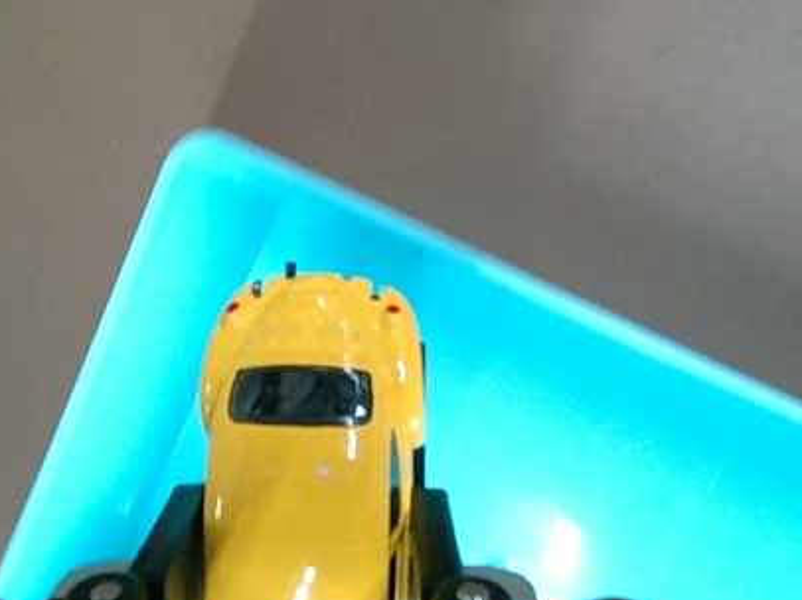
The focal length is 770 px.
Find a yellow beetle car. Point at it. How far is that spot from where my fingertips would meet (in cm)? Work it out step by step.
Where the fingertips would meet: pixel (313, 531), depth ~ 16.4 cm
Yellow beetle car: pixel (313, 377), depth ~ 14.4 cm
Forward = object depth - fingertip depth = 14.4 - 16.4 = -2.0 cm
Right of the fingertips ~ 0.1 cm
Down from the fingertips ~ -3.6 cm
Distance = sqrt(forward**2 + right**2 + down**2) = sqrt((-2.0)**2 + 0.1**2 + (-3.6)**2) = 4.1 cm
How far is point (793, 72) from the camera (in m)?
0.289
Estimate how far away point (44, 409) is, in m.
0.349
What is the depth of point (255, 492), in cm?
14.0
